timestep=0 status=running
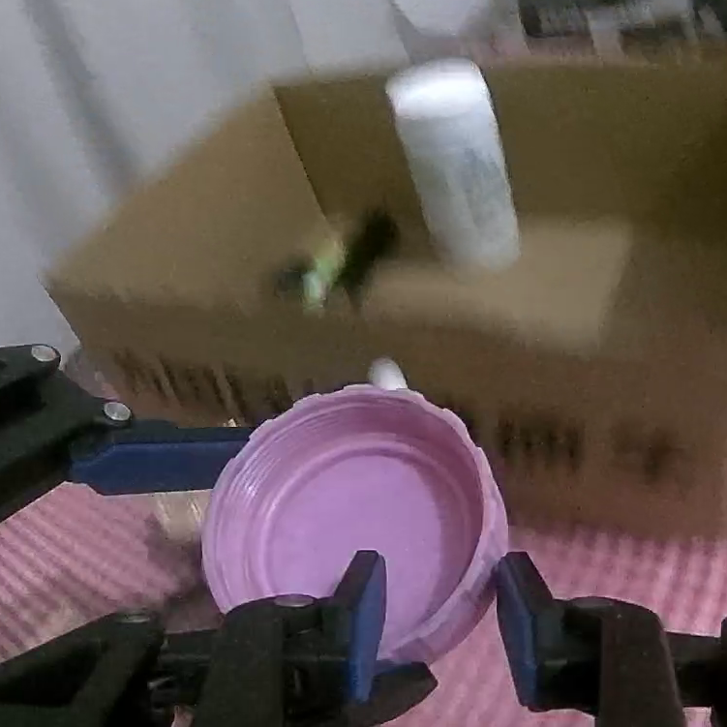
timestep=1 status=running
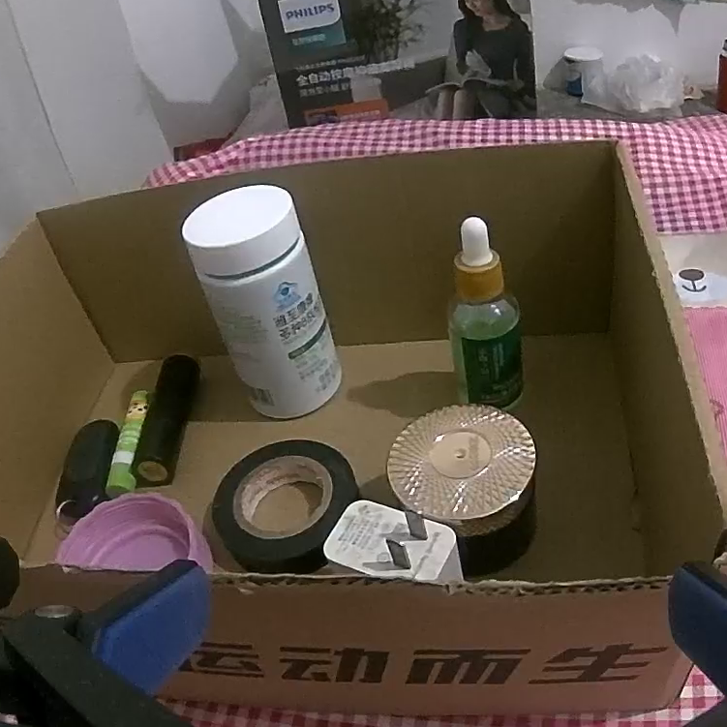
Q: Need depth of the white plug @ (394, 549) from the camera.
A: About 0.269 meters from the camera.
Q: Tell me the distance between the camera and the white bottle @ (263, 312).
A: I'd say 0.328 meters.
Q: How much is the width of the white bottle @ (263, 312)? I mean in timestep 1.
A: I'd estimate 0.052 meters.
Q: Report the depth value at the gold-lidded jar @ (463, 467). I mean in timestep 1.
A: That's 0.290 meters.
